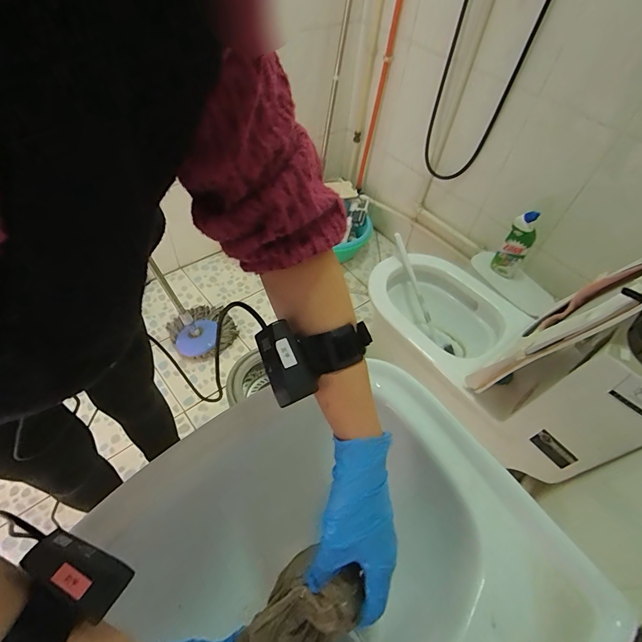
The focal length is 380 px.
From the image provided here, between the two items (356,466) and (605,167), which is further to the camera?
(605,167)

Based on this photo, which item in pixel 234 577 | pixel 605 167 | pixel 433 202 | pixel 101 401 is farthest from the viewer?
pixel 433 202

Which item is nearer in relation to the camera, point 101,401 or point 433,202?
point 101,401

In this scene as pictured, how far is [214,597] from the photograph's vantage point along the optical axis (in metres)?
0.400

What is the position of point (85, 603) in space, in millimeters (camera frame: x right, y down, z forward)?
(-163, 195, 260)

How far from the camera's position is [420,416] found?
1.459ft

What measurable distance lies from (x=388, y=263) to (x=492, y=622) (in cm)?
96.0

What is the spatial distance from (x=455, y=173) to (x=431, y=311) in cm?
51.9

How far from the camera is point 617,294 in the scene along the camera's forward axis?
1.936ft

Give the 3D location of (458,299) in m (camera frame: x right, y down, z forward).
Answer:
(0.417, -0.065, 1.140)

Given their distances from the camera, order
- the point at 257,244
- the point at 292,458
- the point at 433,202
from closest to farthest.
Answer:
the point at 257,244 < the point at 292,458 < the point at 433,202

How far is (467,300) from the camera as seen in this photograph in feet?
3.682

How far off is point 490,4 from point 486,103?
238 mm

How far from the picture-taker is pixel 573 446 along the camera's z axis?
0.728 meters

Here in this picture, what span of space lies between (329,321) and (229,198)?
0.130 m

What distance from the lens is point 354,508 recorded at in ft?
1.025

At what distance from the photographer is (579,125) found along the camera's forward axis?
1090 mm

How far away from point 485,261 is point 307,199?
3.977ft

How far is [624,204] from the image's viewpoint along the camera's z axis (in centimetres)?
107.2

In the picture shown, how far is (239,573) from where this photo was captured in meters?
0.425

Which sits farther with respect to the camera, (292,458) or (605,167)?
(605,167)

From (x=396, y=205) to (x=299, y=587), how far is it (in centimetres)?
147.8

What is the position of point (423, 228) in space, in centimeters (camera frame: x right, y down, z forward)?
(41.9, -37.8, 153.8)
